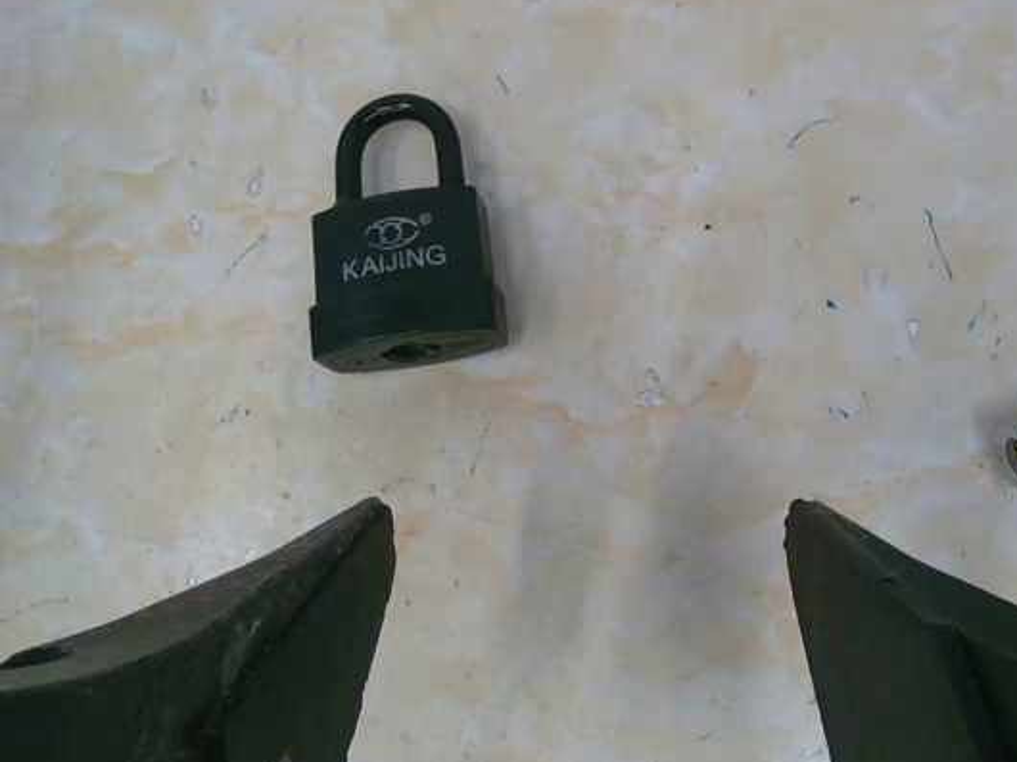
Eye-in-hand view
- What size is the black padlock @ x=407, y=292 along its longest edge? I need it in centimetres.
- 8.9 centimetres.
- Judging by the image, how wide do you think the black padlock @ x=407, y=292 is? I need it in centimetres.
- 5.3 centimetres.
